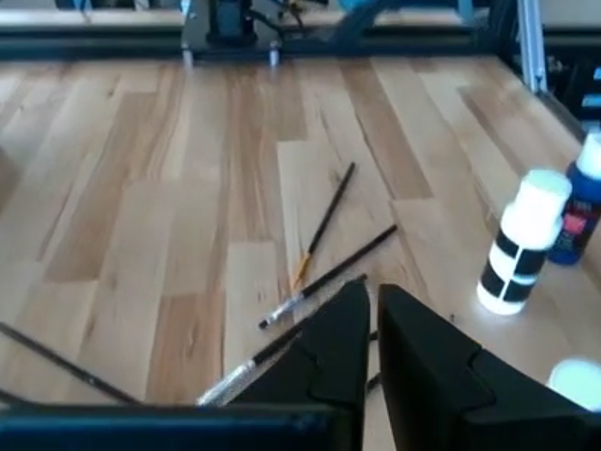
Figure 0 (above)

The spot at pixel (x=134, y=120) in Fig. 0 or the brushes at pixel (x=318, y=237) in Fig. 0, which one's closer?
Pretty sure it's the brushes at pixel (x=318, y=237) in Fig. 0.

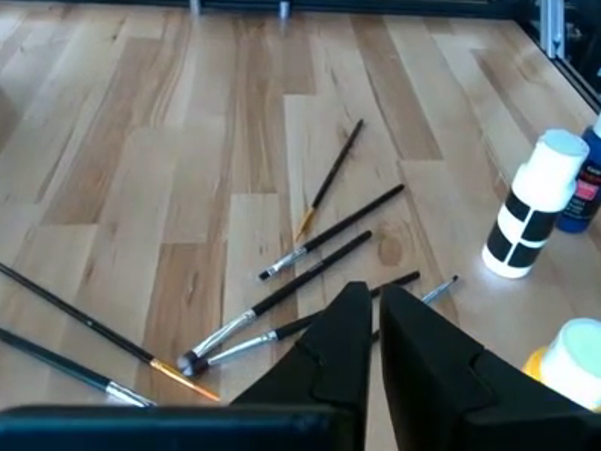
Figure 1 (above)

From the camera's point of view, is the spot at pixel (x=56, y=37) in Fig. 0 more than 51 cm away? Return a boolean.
True

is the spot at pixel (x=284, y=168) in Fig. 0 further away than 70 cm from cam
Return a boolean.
False

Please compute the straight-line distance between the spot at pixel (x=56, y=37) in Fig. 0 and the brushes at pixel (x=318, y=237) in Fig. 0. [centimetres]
I get 48.6 cm.

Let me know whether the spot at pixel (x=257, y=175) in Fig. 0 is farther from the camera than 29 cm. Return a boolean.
True

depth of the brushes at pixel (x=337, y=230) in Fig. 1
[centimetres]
It's about 34.2 cm away.

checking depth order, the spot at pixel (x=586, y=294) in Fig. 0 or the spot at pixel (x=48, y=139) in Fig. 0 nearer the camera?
The spot at pixel (x=586, y=294) in Fig. 0 is closest.

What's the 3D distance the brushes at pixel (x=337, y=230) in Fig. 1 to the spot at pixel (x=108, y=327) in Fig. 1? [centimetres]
approx 15.6 cm

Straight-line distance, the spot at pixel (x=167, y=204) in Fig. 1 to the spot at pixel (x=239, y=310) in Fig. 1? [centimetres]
~10.8 cm

